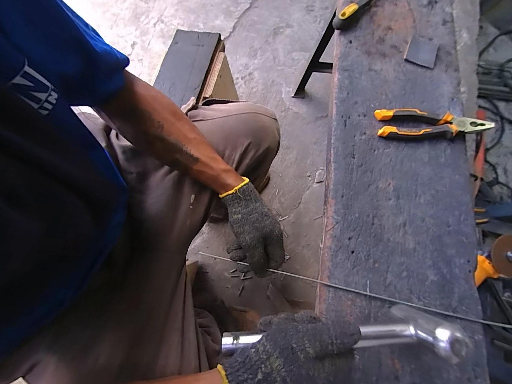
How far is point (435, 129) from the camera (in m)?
0.409
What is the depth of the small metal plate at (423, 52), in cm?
48.5
